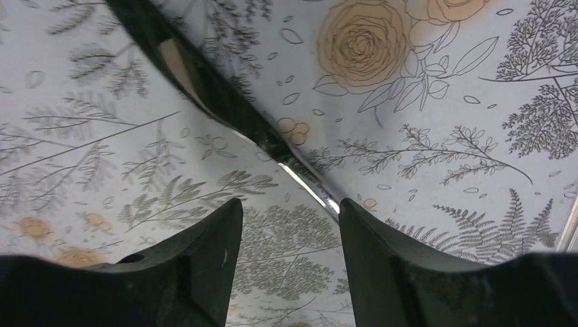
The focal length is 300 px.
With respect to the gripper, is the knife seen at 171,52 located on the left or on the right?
The answer is left.
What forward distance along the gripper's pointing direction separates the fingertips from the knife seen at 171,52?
I'd say 0.038 metres.
